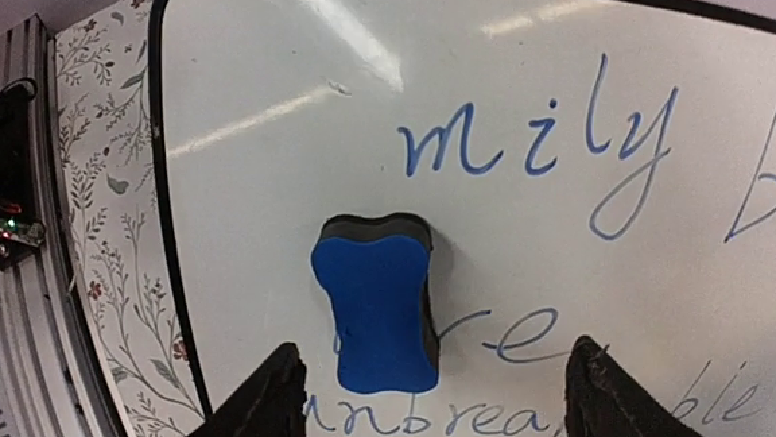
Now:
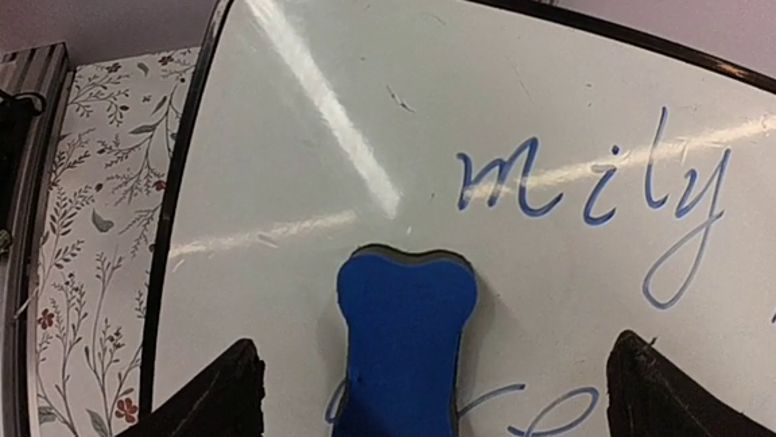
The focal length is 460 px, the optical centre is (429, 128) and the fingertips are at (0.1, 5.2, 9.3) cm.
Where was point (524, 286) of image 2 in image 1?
[477, 233]
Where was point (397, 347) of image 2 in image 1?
[370, 306]
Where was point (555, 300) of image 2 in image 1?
[508, 241]
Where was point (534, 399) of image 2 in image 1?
[500, 321]
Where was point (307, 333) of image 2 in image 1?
[303, 289]
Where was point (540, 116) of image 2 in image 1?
[474, 81]
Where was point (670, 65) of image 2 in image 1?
[608, 9]
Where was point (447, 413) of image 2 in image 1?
[423, 350]
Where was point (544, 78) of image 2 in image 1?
[474, 43]
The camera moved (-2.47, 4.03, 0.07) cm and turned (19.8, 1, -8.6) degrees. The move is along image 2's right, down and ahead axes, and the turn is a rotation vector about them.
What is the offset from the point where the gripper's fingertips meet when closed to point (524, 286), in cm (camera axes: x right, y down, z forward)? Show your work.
In image 1: (477, 233)
Lens distortion: small
Corrected for the turn = (477, 233) rotated by (-19.8, -1, 8.6) degrees = (444, 429)
Parallax in y = 429 − 286 = 143 px
Pixels from centre = 429 − 128 = 301 px
Depth = (focal length × move down − pixels from centre × move ahead) ÷ parallax = (460 × 4.03 − 301 × 0.07) ÷ 143 = (1853.8 − 21.07) ÷ 143 = 1832.73 ÷ 143 = 12.8 cm
Right of the camera ≈ 2.8 cm
Down from the camera ≈ 4.6 cm
Offset = (right, down, depth) − fingertips = (2.8, 4.6, 12.8) − (0.1, 5.2, 9.3) = (2.7, -0.6, 3.5) cm
Is that point where the fingertips would close? no
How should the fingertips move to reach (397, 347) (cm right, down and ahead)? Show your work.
In image 1: (370, 306)
Lens distortion: large, but it mostly cancels out here
Corrected for the turn = (370, 306) rotated by (-19.8, -1, 8.6) degrees = (301, 512)
Parallax in y = 512 − 347 = 165 px
Pixels from centre = 512 − 128 = 384 px
Depth = (focal length × move down − pixels from centre × move ahead) ÷ parallax = (460 × 4.03 − 384 × 0.07) ÷ 165 = (1853.8 − 26.88) ÷ 165 = 1826.92 ÷ 165 = 11.1 cm
Right of the camera ≈ -0.8 cm
Down from the camera ≈ 5.8 cm
Offset = (right, down, depth) − fingertips = (-0.8, 5.8, 11.1) − (0.1, 5.2, 9.3) = (-0.9, 0.6, 1.8) cm
Is that point where the fingertips would close? maybe
